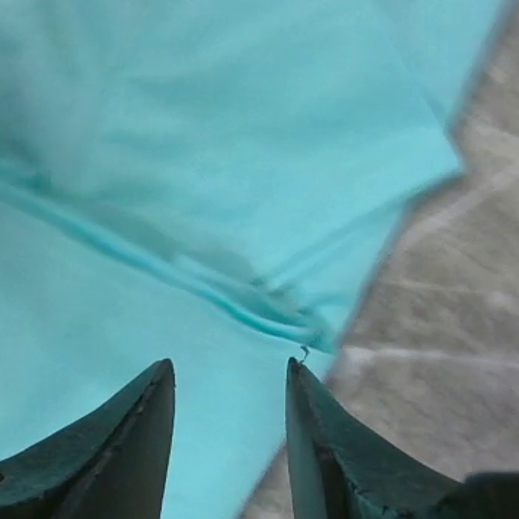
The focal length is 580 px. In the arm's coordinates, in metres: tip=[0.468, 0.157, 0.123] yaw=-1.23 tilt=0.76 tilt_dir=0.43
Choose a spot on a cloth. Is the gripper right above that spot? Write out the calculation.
Cloth: at (91, 168)
Spot straight below the gripper: (257, 323)
Gap right in the picture ≈ -0.072 m
Gap up in the picture ≈ 0.065 m
Picture right, in the arm's axes = (cos(yaw), sin(yaw)) = (cos(-1.23), sin(-1.23)) = (0.334, -0.942)
Picture up, in the arm's axes = (-sin(yaw), cos(yaw)) = (0.942, 0.334)
Move = gap right × picture right + gap up × picture up = -0.072 × (0.334, -0.942) + 0.065 × (0.942, 0.334) = (0.037, 0.090) m
Goal = tip + move = (0.468, 0.157) + (0.037, 0.090) = (0.505, 0.247) m
Distance to move = √(0.037² + 0.090²) = 0.097 m
Lined up (within 0.02 m)? 0.097 ≥ 0.02, so no
